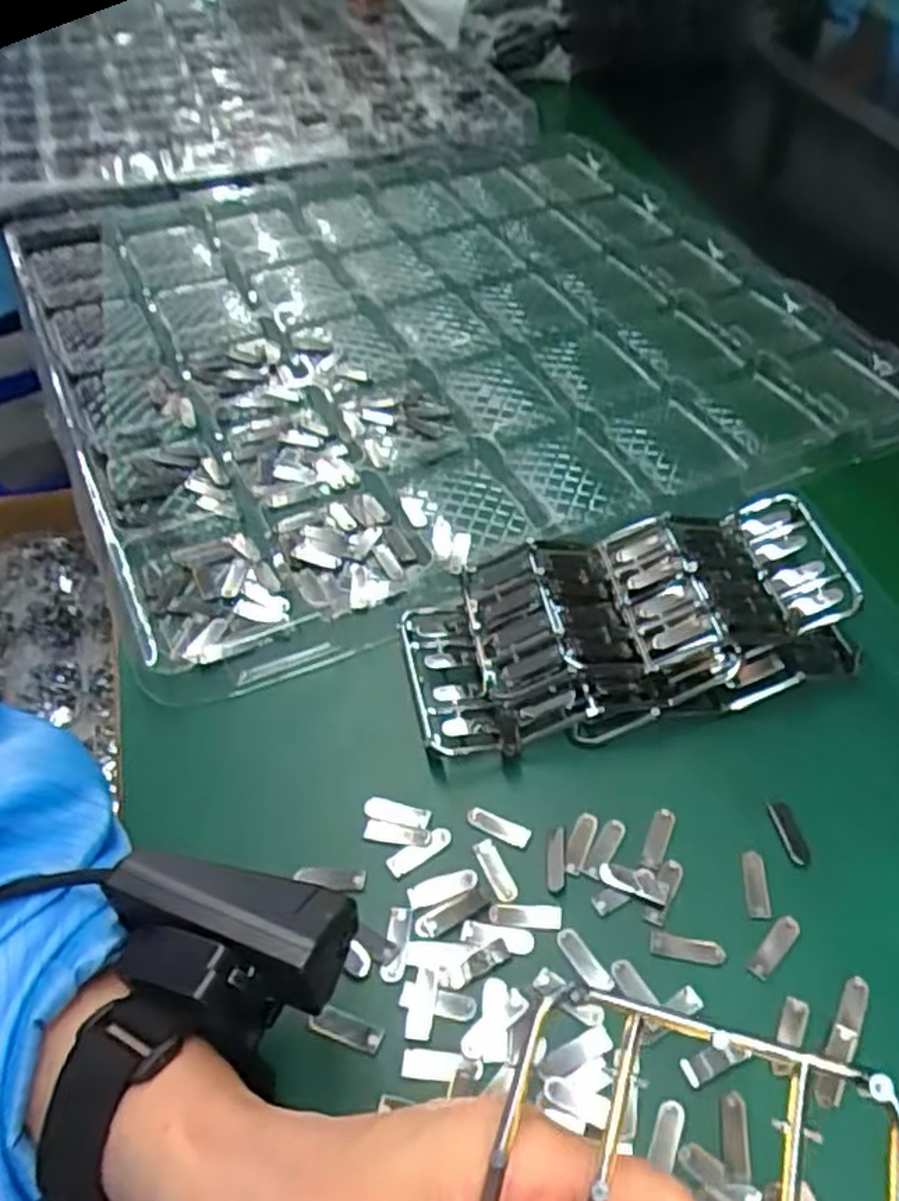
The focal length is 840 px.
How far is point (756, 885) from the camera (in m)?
0.338
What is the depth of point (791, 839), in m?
0.354
